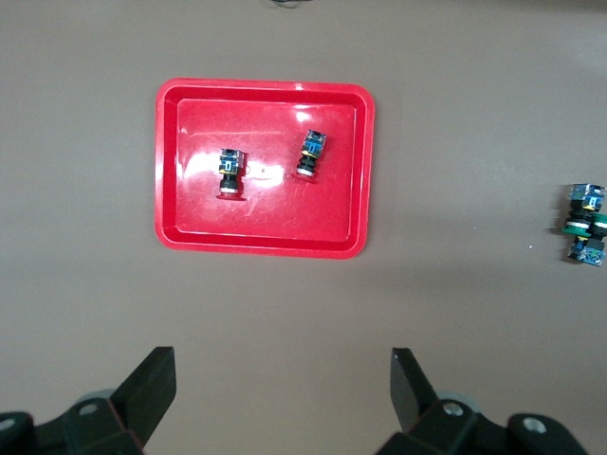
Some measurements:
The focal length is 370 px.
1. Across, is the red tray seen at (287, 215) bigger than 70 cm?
No.
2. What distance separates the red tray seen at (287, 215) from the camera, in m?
0.596 m.
